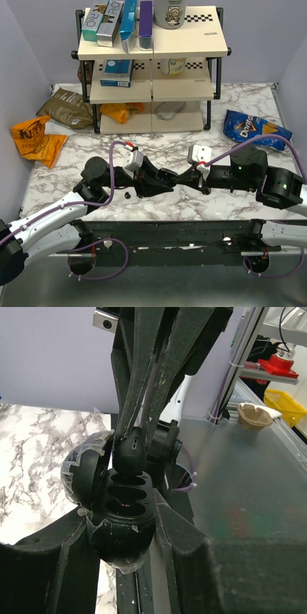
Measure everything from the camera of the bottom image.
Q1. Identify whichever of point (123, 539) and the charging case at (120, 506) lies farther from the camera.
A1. charging case at (120, 506)

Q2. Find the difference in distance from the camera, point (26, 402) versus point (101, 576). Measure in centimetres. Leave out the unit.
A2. 65.8

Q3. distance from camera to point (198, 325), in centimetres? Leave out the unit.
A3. 11.7

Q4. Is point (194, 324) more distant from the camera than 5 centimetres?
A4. Yes

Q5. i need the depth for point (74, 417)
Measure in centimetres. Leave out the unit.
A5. 67.6

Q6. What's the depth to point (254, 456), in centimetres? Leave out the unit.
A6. 71.9

